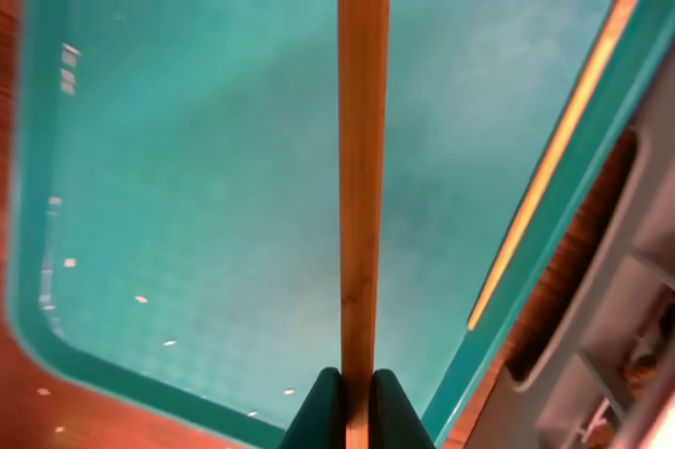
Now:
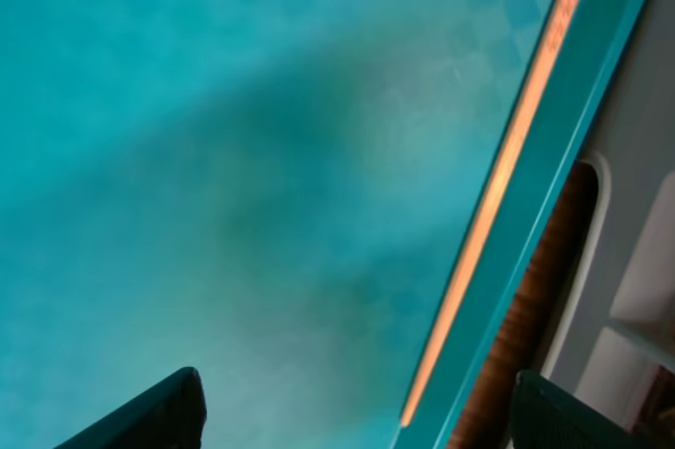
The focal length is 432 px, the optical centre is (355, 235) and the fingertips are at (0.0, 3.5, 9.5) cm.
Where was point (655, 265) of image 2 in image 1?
[670, 208]
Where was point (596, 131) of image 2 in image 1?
[643, 105]
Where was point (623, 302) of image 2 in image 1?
[643, 235]
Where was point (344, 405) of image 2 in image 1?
[423, 308]
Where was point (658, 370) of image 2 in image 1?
[661, 286]
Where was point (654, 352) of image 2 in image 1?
[658, 272]
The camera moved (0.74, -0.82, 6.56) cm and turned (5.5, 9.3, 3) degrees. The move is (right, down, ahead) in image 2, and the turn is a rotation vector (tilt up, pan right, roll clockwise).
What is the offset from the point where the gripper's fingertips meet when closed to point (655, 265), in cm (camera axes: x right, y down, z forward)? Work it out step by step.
Same point in image 1: (670, 208)
Lens distortion: small
Without the rotation = (670, 208) rotated by (-5.5, -9.3, -3) degrees = (572, 237)
Parallax in x = 572 − 655 = -83 px
Pixels from centre = 572 − 355 = 217 px
Depth = (focal length × move right − pixels from centre × move ahead) / parallax = (432 × 0.74 − 217 × 6.56) / (-83) = (319.68 − 1423.52) / (-83) = -1103.84 / (-83) = 13.3 cm
Right of the camera ≈ 9.4 cm
Down from the camera ≈ 0.9 cm
Offset = (right, down, depth) − fingertips = (9.4, 0.9, 13.3) − (0.0, 3.5, 9.5) = (9.4, -2.6, 3.8) cm
Between the fingers? no
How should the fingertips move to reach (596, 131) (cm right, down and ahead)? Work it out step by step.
Same point in image 1: (643, 105)
Lens distortion: small
Without the rotation = (643, 105) rotated by (-5.5, -9.3, -3) degrees = (540, 147)
Parallax in x = 540 − 596 = -56 px
Pixels from centre = 540 − 355 = 185 px
Depth = (focal length × move right − pixels from centre × move ahead) / parallax = (432 × 0.74 − 185 × 6.56) / (-56) = (319.68 − 1213.6) / (-56) = -893.92 / (-56) = 16.0 cm
Right of the camera = (x − centre x) × depth / focal length = (596 − 355) × 16.0 / 432 = 8.9 cm
Down from the camera = (y − centre y) × depth / focal length = (131 − 235) × 16.0 / 432 = -3.9 cm
Offset = (right, down, depth) − fingertips = (8.9, -3.9, 16.0) − (0.0, 3.5, 9.5) = (8.9, -7.4, 6.5) cm
Between the fingers? no
